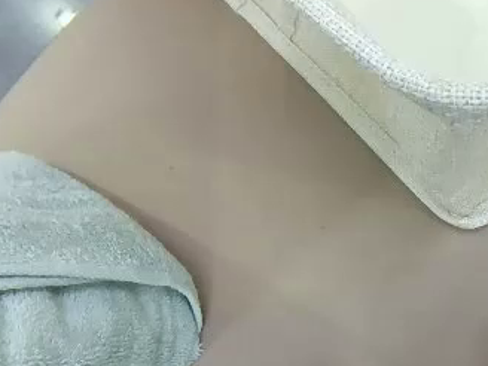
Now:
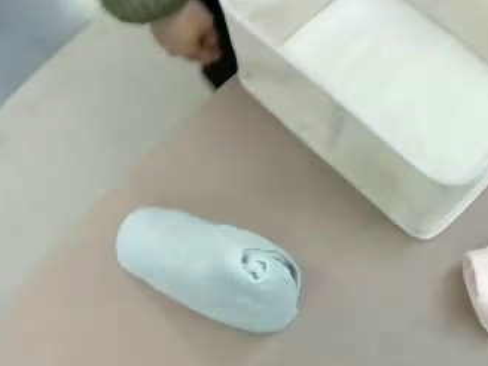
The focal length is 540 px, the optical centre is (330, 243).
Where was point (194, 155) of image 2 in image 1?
[89, 52]
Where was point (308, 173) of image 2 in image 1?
[255, 77]
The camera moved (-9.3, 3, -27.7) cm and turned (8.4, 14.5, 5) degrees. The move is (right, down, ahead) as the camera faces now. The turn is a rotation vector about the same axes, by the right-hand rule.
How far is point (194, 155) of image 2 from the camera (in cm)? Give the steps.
Same point in image 1: (89, 52)
Lens distortion: too large to triangulate
Depth ≈ 54.7 cm
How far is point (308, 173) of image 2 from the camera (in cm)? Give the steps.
Same point in image 1: (255, 77)
Lens distortion: too large to triangulate
Depth ≈ 54.2 cm
